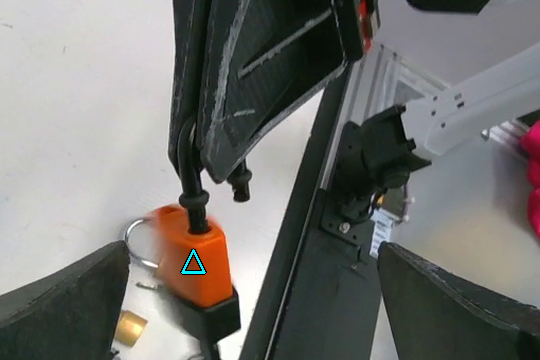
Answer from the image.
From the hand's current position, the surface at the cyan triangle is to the left.
